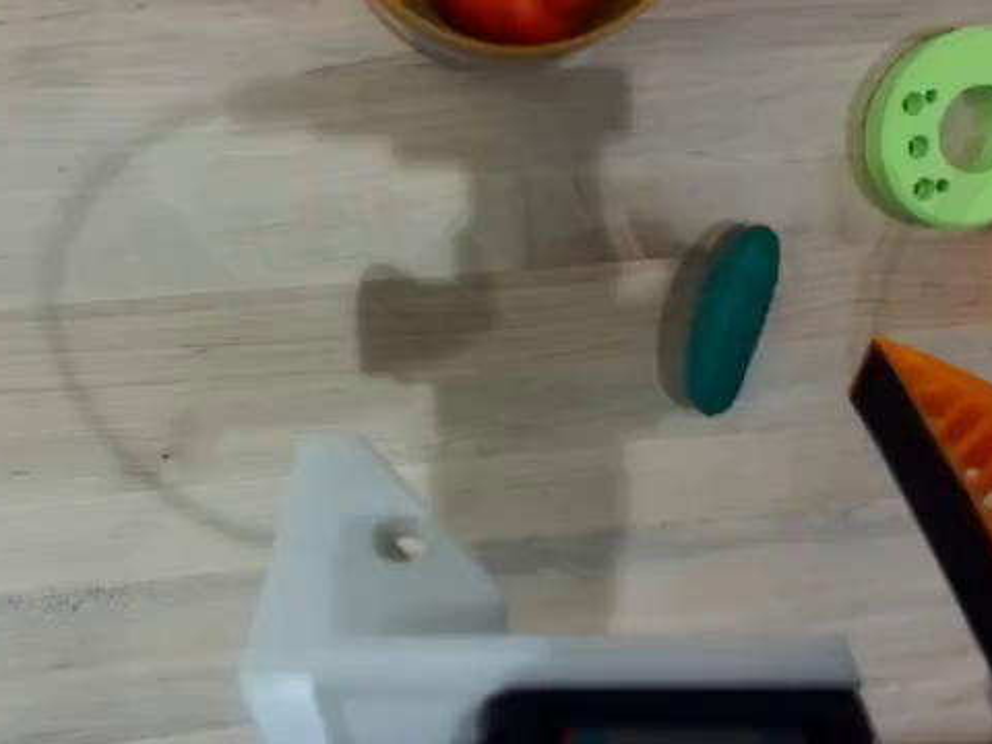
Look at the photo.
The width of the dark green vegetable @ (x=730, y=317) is 0.03m.
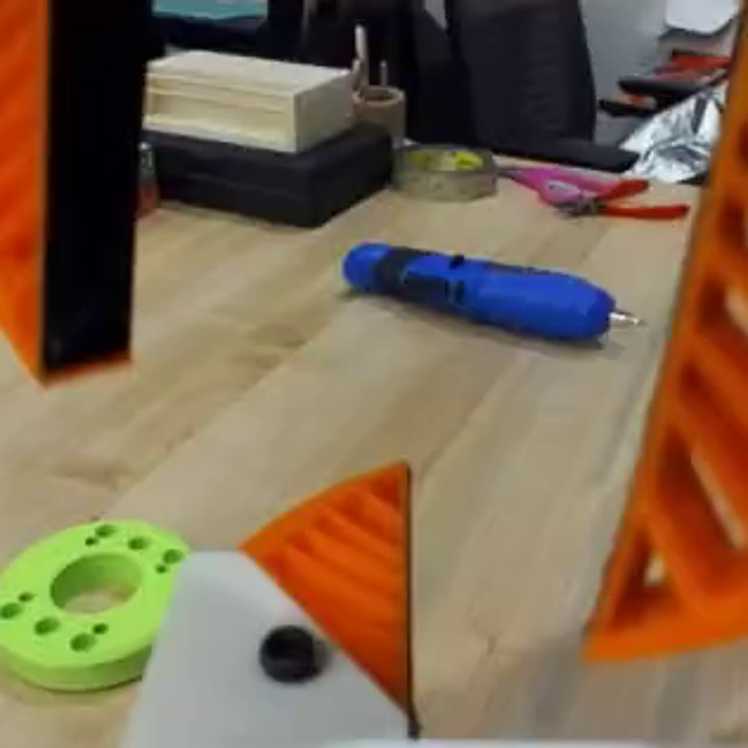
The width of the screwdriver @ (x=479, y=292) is 0.04m.
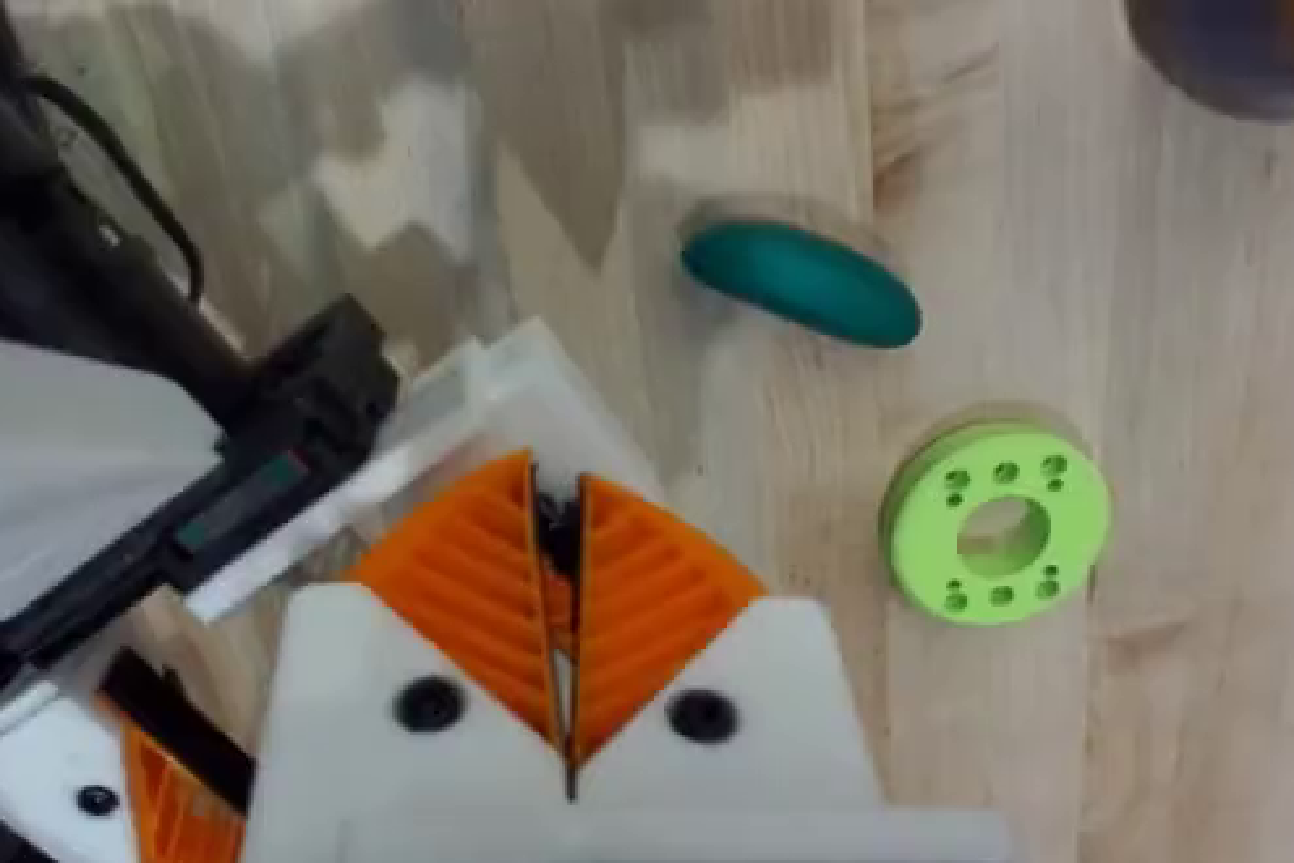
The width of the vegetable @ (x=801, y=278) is 0.03m.
